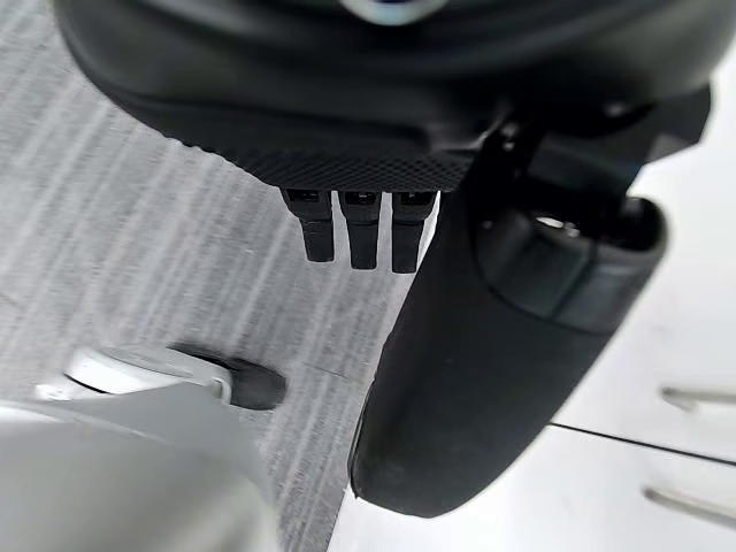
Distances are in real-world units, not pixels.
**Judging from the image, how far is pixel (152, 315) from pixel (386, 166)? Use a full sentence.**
Measured point to point, pixel (152, 315) and pixel (386, 166) are 23.1 in apart.

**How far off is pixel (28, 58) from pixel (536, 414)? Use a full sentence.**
The distance separating pixel (536, 414) and pixel (28, 58) is roughly 32.1 in.

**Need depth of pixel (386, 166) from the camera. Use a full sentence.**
Along the camera's viewing axis, pixel (386, 166) is 2.8 in out.

